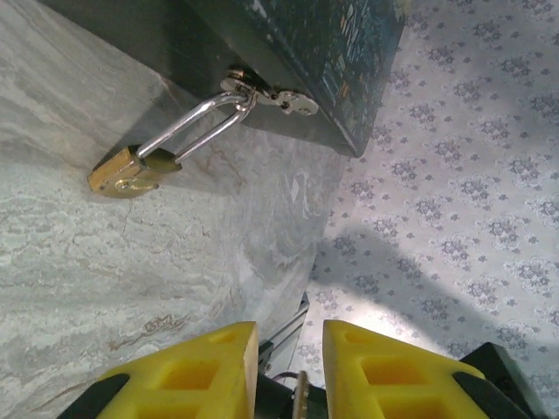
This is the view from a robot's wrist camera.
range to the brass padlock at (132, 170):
13.4 cm
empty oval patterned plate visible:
false
